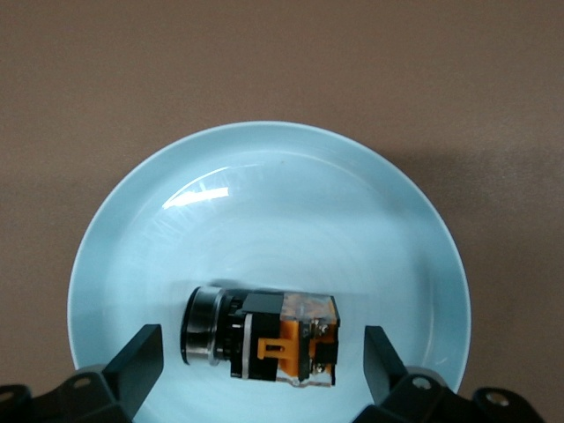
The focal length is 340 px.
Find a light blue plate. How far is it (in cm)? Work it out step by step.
Location: (265, 204)
Endpoints: (72, 272), (463, 272)
Apparent size = 463 - 72 = 391 px
Physical size ≈ 17.7 cm
Depth = focal length · physical size / apparent size = 340 · 17.7 / 391 = 15.4 cm
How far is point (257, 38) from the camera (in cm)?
16.4
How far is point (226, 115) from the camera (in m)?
0.17
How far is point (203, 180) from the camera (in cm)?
16.3
